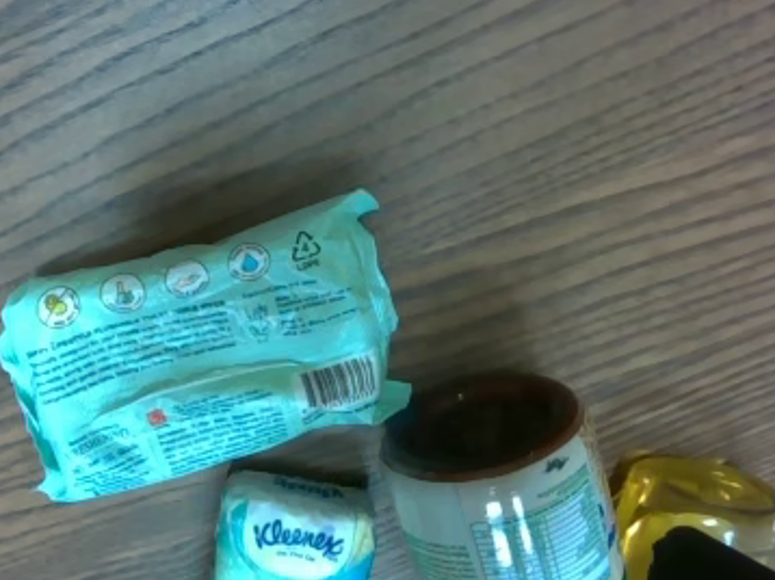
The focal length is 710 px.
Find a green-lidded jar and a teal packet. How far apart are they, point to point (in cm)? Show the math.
Green-lidded jar: pixel (492, 462), depth ≈ 19.8 cm
Teal packet: pixel (195, 351), depth ≈ 21.6 cm
Offset in the image plane ≈ 9.2 cm
Depth offset = 21.6 − 19.8 = 1.8 cm
Total distance = √(offset in the image plane² + depth offset²) = √(9.2² + 1.8²) = 9.4 cm
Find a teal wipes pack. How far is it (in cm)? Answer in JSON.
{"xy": [295, 542], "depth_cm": 23.1}
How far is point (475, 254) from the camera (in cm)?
24.1
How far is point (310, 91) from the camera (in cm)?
22.3
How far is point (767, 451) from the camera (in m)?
0.27
